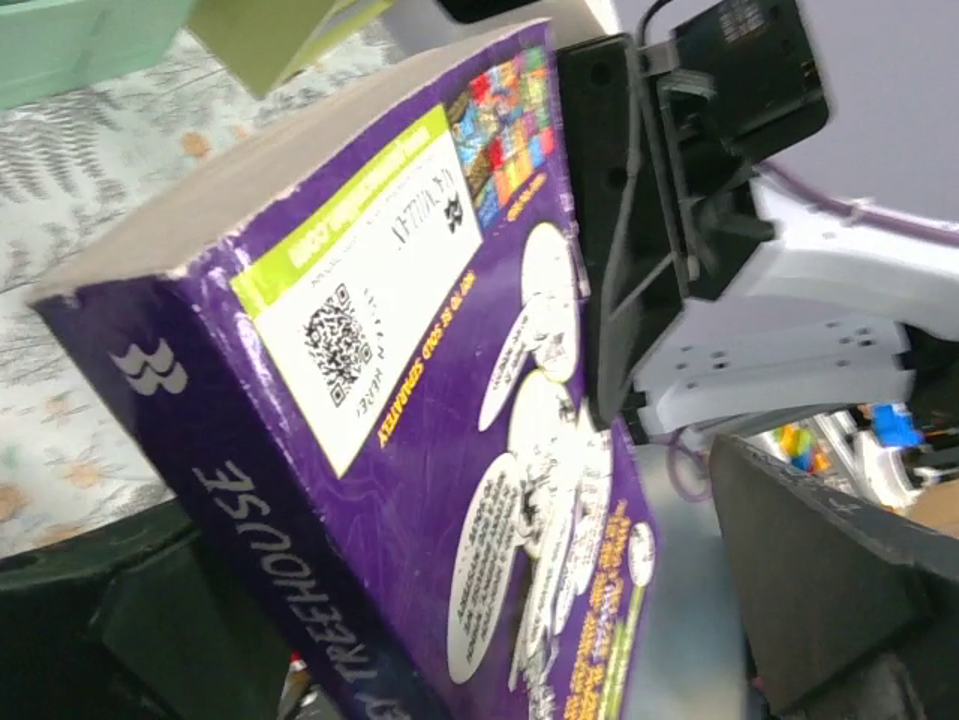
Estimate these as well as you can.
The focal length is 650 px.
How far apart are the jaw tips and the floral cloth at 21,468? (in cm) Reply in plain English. Around 31.9 cm to the floral cloth at 21,468.
